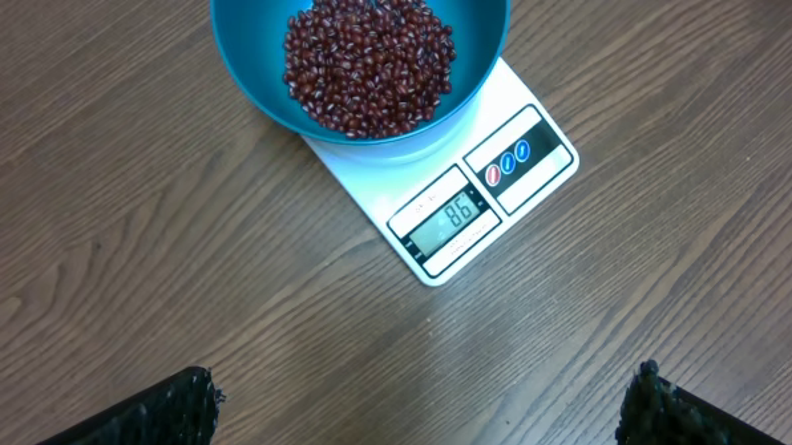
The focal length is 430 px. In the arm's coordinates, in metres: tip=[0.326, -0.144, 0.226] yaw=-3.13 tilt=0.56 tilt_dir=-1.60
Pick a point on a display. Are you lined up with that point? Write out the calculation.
Display: at (459, 211)
Where the gripper would land: (418, 317)
Offset right in the image ≈ 0.029 m
Offset up in the image ≈ 0.078 m
Image right, in the arm's axes = (cos(yaw), sin(yaw)) = (cos(-3.13), sin(-3.13)) = (-1.000, -0.012)
Image up, in the arm's axes = (-sin(yaw), cos(yaw)) = (0.012, -1.000)
Move = offset right × image right + offset up × image up = 0.029 × (-1.000, -0.012) + 0.078 × (0.012, -1.000) = (-0.028, -0.078) m
New position = tip + move = (0.326, -0.144) + (-0.028, -0.078) = (0.298, -0.222) m
Distance to move = √((-0.028)² + (-0.078)²) = 0.083 m
Lined up (within 0.02 m)? 0.083 ≥ 0.02, so no
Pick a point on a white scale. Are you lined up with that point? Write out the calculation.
White scale: at (447, 185)
Where the gripper would land: (418, 317)
Offset right in the image ≈ 0.020 m
Offset up in the image ≈ 0.097 m
Image right, in the arm's axes = (cos(yaw), sin(yaw)) = (cos(-3.13), sin(-3.13)) = (-1.000, -0.012)
Image up, in the arm's axes = (-sin(yaw), cos(yaw)) = (0.012, -1.000)
Move = offset right × image right + offset up × image up = 0.020 × (-1.000, -0.012) + 0.097 × (0.012, -1.000) = (-0.019, -0.097) m
New position = tip + move = (0.326, -0.144) + (-0.019, -0.097) = (0.307, -0.241) m
Distance to move = √((-0.019)² + (-0.097)²) = 0.099 m
Lined up (within 0.02 m)? 0.099 ≥ 0.02, so no
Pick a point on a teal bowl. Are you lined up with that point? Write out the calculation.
Teal bowl: at (249, 20)
Where the gripper would land: (418, 317)
Offset right in the image ≈ -0.105 m
Offset up in the image ≈ 0.183 m
Image right, in the arm's axes = (cos(yaw), sin(yaw)) = (cos(-3.13), sin(-3.13)) = (-1.000, -0.012)
Image up, in the arm's axes = (-sin(yaw), cos(yaw)) = (0.012, -1.000)
Move = offset right × image right + offset up × image up = -0.105 × (-1.000, -0.012) + 0.183 × (0.012, -1.000) = (0.107, -0.182) m
New position = tip + move = (0.326, -0.144) + (0.107, -0.182) = (0.433, -0.326) m
Distance to move = √(0.107² + (-0.182)²) = 0.211 m
Lined up (within 0.02 m)? 0.211 ≥ 0.02, so no
